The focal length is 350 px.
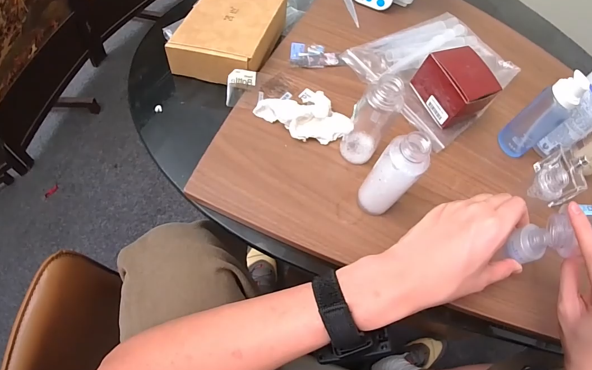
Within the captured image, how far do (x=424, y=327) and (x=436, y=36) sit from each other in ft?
2.49

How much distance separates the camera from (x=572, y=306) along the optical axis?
22.0 centimetres

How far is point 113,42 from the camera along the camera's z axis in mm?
1218

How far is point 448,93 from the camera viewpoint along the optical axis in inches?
16.35

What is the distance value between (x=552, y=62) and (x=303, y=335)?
768 mm

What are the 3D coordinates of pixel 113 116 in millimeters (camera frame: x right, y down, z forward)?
(-663, -245, 1098)

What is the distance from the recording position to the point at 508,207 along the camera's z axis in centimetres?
25.7

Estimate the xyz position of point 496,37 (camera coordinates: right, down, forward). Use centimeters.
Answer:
(39.0, -30.2, 55.7)

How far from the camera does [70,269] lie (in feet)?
1.07

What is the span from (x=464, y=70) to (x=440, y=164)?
0.12 meters

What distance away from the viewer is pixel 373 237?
34.4 cm

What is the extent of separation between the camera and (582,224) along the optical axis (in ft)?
0.68

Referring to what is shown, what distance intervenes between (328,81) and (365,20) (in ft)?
0.50

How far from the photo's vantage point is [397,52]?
438 mm

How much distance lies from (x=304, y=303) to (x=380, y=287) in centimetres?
6.2

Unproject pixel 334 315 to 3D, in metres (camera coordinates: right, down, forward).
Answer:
(0.026, 0.097, 0.241)

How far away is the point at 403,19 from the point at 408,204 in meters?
0.33

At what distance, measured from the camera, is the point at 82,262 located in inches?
13.58
